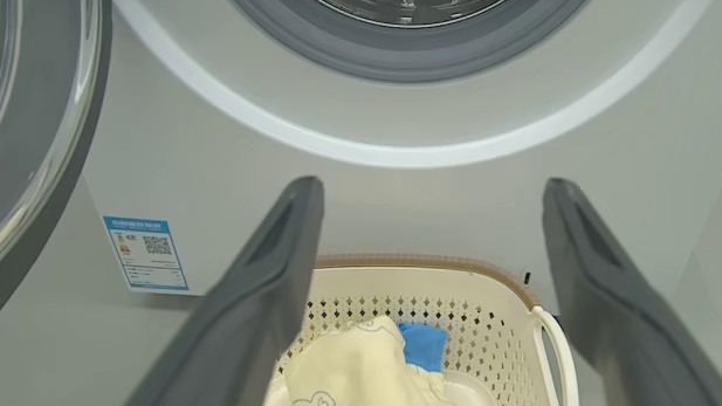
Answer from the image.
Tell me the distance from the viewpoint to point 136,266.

approx. 0.628 m

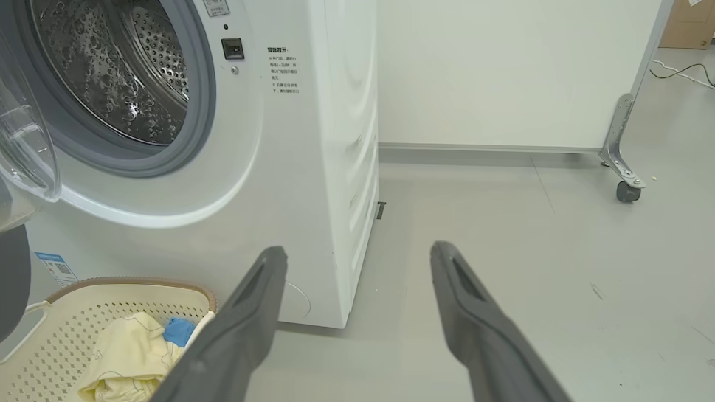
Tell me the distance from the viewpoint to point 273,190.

approx. 0.462 m

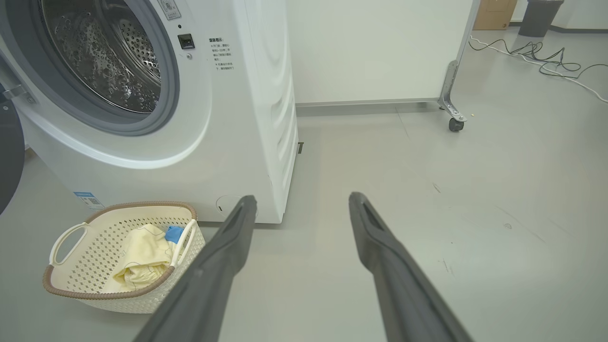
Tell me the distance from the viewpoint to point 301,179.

approx. 0.784 m

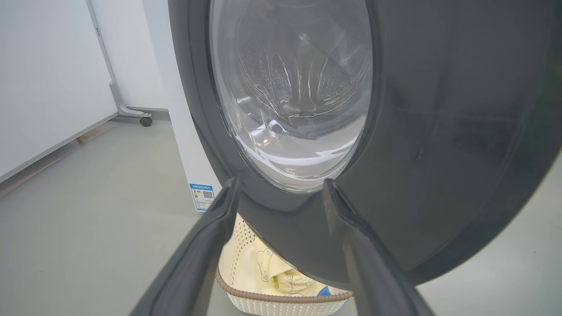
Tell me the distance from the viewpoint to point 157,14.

approx. 0.360 m

